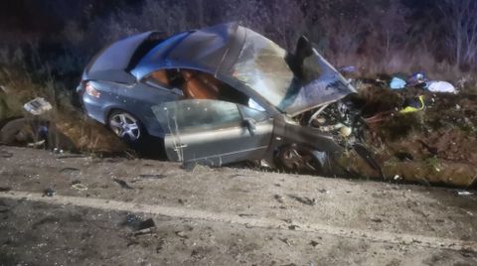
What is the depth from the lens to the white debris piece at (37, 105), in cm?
556.1
